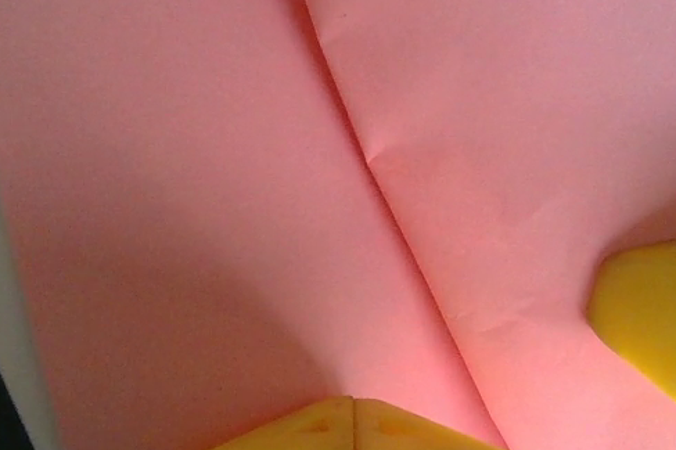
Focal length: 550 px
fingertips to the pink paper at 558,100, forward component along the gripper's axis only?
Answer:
1.4 centimetres
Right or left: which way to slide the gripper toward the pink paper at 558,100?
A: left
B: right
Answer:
B
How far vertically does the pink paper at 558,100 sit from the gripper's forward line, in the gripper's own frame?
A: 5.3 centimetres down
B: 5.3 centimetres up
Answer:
B
